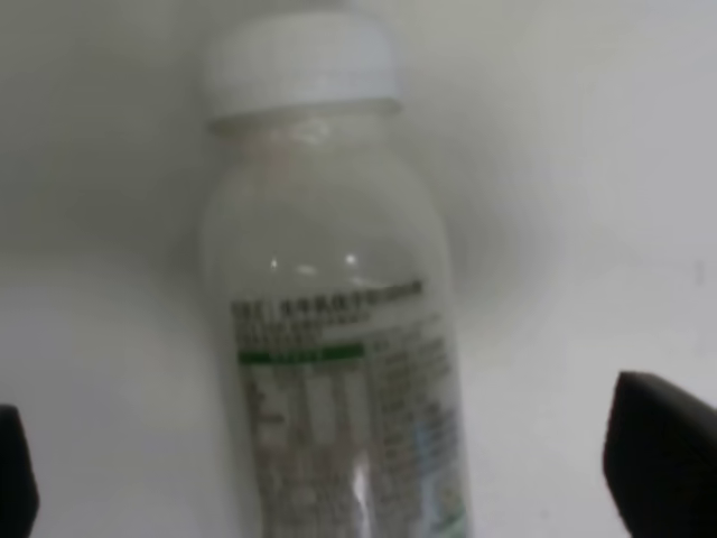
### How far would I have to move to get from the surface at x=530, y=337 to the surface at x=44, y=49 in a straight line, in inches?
I'd say 5.2 inches.

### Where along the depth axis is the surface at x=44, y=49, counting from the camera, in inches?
I'd say 6.2 inches.

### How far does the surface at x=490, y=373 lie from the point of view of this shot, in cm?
Its depth is about 17.3 centimetres.

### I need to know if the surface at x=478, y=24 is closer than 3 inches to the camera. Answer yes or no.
no

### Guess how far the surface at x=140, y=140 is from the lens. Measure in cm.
Its depth is about 16.3 centimetres.

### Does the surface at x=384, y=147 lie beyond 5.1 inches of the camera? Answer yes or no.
yes

